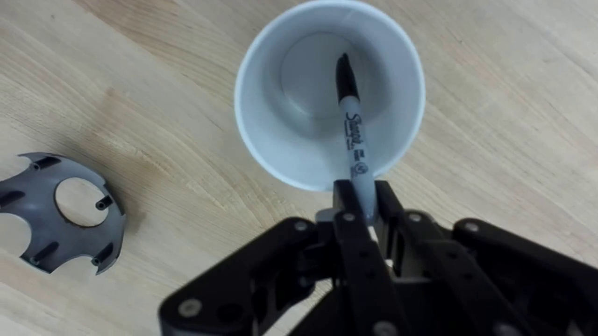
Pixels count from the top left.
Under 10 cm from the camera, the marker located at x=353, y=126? nope
